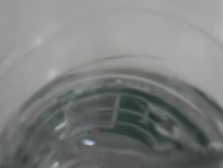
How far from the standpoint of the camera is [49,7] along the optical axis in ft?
0.940

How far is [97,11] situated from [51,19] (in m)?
0.043

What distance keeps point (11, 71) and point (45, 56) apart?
0.029 metres

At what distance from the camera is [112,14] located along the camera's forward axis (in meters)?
0.285

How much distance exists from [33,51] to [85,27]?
0.052 metres

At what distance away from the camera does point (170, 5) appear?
0.300 m

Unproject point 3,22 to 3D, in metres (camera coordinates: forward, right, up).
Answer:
(0.264, -0.093, 0.053)

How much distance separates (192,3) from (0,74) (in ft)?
0.633

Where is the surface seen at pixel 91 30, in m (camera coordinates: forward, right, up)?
(0.266, -0.017, 0.046)

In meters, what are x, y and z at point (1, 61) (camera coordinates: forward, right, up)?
(0.232, -0.082, 0.017)

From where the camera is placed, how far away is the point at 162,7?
29.8 centimetres

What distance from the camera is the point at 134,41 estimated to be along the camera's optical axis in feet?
0.849

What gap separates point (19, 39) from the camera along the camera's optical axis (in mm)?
251

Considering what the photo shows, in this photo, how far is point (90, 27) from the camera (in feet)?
0.884

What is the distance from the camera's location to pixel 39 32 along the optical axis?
26.0 cm

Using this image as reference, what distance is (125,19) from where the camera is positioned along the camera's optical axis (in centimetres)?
28.0
